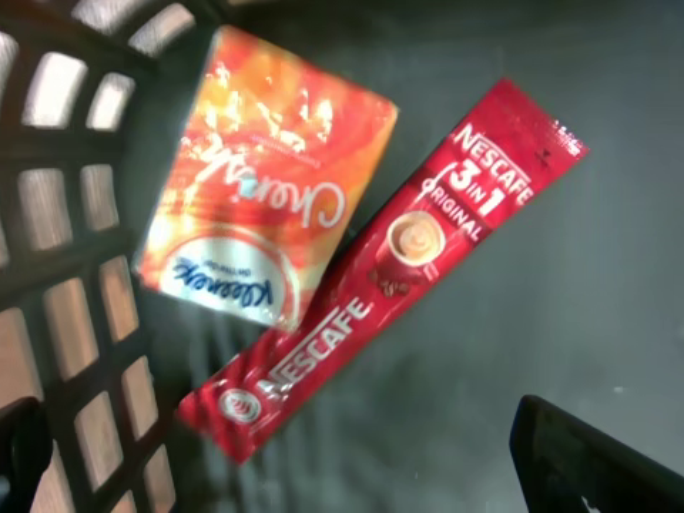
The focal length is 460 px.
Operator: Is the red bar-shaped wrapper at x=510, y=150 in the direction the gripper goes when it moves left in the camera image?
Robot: No
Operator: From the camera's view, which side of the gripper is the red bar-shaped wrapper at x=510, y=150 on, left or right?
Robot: Right
